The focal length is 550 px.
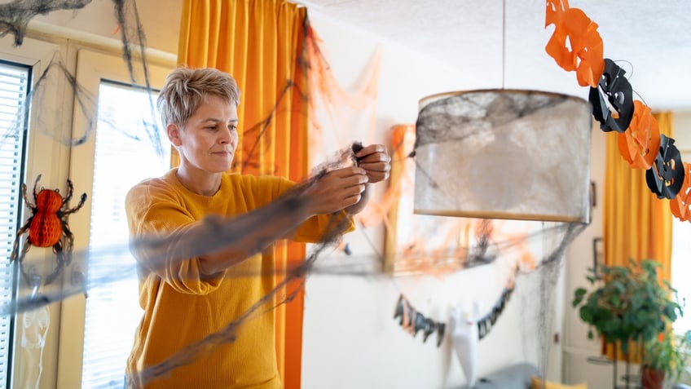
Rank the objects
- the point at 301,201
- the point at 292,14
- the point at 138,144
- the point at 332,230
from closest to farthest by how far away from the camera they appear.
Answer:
the point at 301,201, the point at 332,230, the point at 138,144, the point at 292,14

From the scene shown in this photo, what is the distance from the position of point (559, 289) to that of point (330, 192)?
14.4 ft

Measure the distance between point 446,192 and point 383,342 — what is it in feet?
6.45

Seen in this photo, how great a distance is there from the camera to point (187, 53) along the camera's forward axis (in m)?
1.86

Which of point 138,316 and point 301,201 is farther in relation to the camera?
point 138,316

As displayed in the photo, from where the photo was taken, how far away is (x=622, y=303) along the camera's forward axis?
4.08 metres

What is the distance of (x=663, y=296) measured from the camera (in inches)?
159

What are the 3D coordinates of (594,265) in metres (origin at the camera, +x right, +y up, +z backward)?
(2.15, -0.61, -4.74)

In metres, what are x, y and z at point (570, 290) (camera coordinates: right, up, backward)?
(2.01, -0.86, -4.89)

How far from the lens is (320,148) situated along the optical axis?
8.19 ft

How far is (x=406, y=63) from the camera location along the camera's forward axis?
10.2ft

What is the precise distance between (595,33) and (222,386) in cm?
112

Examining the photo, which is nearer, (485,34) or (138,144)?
(138,144)

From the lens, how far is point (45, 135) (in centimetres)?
168

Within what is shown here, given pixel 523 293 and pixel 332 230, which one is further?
pixel 523 293

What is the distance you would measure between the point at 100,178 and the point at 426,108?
1.17 m

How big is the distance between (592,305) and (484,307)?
1.00 metres

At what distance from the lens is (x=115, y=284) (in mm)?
1852

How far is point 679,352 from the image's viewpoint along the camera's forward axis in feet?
13.3

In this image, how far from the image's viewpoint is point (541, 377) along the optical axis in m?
4.00

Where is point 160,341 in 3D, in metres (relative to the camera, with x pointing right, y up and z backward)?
(-0.40, -0.32, -1.20)

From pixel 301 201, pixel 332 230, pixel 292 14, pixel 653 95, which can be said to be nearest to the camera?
pixel 301 201

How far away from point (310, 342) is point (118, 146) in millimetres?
1242
